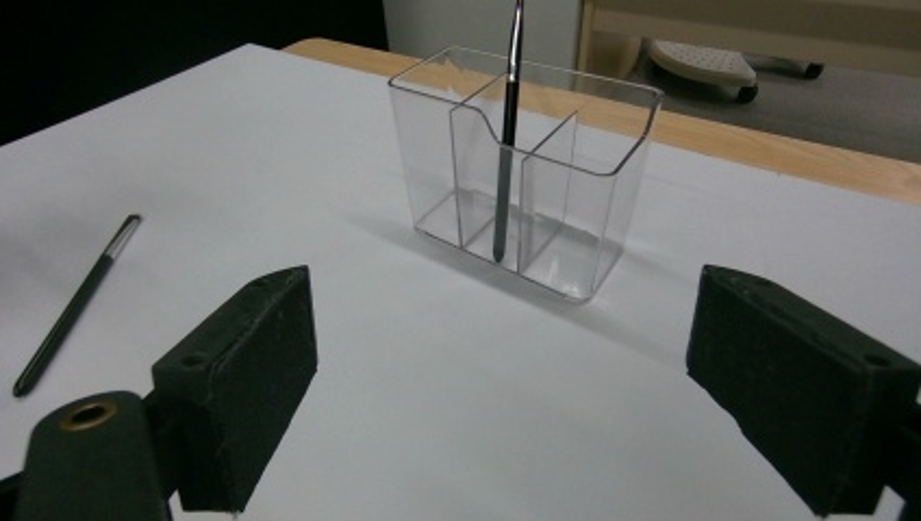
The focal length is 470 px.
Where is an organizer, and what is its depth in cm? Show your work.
Location: (587, 113)
Opposite edges: (401, 140), (635, 200)
Size in the image = sqrt((635 - 401)^2 + (200 - 140)^2) = 242 px
Physical size ≈ 13.0 cm
Distance from the camera = focal length * physical size / size in the image = 470 * 13.0 / 242 = 25.2 cm
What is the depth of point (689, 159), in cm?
35.4
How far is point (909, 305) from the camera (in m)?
0.249
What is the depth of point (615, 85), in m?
0.233
